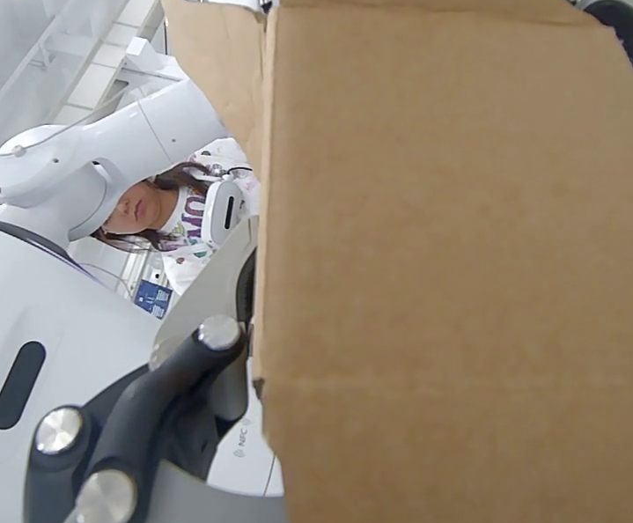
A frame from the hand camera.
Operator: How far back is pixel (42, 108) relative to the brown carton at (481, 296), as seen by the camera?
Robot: Around 474.0 centimetres
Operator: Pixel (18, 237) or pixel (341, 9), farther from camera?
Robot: Pixel (18, 237)
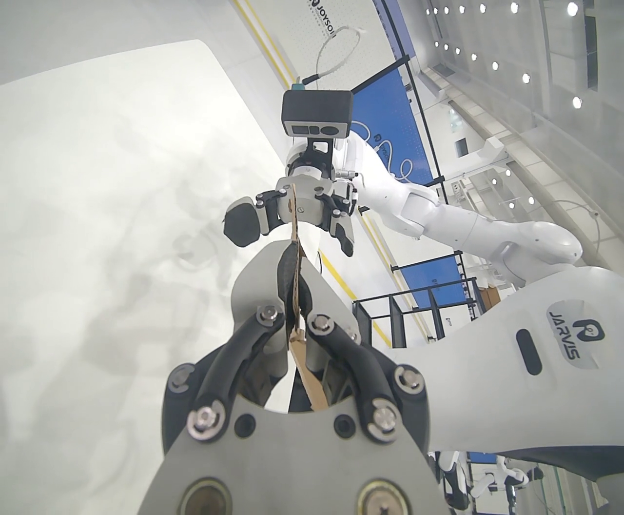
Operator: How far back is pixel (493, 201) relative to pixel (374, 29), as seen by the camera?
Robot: Around 269.1 centimetres
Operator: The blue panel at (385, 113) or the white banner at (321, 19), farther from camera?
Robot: The blue panel
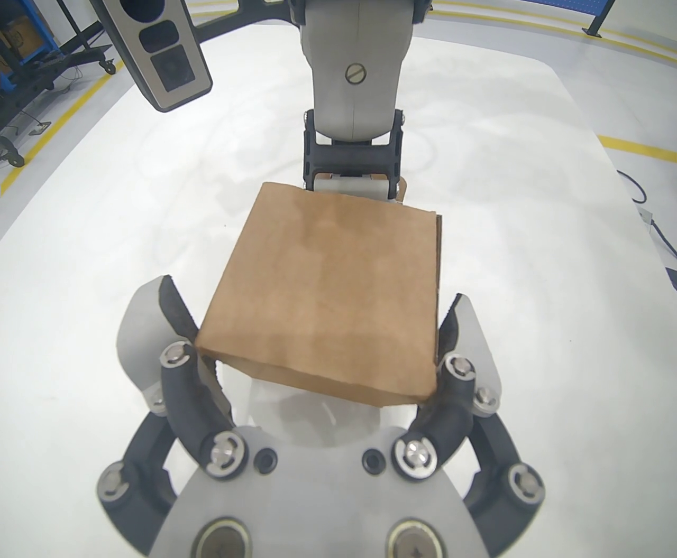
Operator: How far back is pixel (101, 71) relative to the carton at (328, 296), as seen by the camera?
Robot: Around 158.9 centimetres
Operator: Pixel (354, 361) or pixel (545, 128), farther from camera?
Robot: Pixel (545, 128)
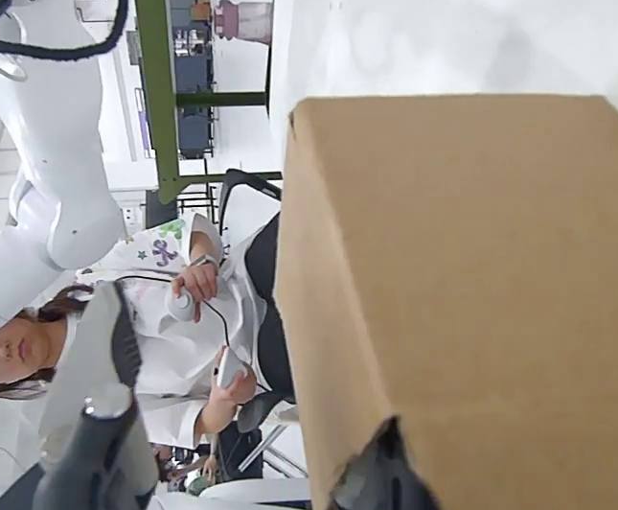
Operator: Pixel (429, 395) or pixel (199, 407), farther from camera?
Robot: Pixel (199, 407)
